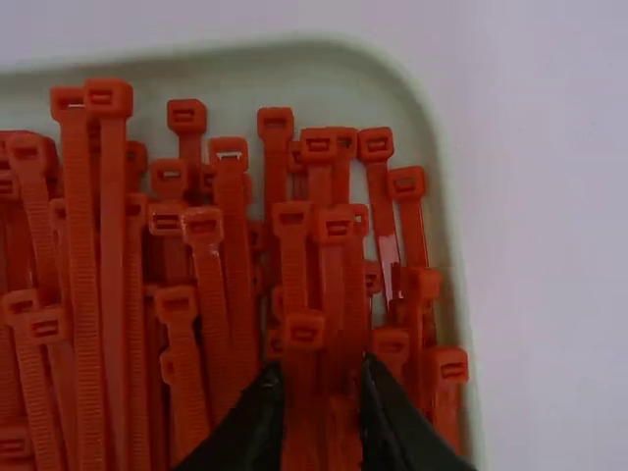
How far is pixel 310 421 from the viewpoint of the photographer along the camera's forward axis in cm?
9.4

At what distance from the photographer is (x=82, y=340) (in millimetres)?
93

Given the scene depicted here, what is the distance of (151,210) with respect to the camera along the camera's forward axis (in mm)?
93

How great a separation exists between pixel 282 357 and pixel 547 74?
11.0 centimetres

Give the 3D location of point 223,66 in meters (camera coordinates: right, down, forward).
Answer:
(-0.026, -0.046, 0.101)

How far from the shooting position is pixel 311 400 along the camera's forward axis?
0.307 feet

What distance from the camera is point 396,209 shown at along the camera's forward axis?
4.08 inches

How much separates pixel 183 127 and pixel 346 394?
0.264ft

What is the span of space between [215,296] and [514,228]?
3.36 inches

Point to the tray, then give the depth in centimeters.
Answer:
(433, 147), 10.2 centimeters

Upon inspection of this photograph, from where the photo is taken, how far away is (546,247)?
0.11m

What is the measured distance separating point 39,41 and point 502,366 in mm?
159

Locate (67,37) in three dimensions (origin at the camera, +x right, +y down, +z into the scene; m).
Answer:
(-0.071, -0.056, 0.106)

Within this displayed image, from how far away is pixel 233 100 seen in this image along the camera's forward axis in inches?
4.07

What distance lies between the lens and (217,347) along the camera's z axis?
95mm
